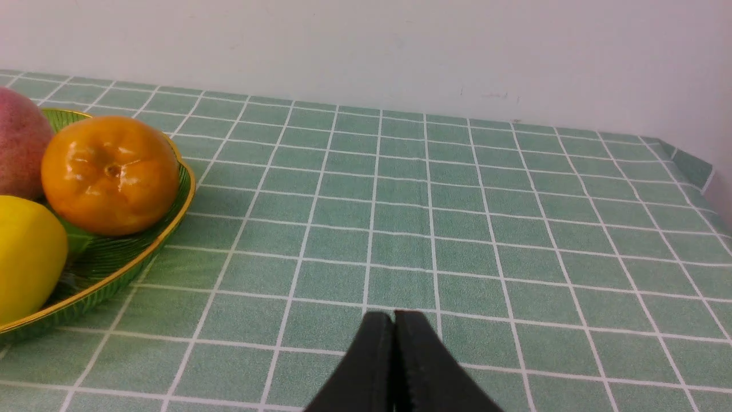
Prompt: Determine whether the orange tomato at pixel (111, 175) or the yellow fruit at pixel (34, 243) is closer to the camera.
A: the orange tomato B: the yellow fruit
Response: B

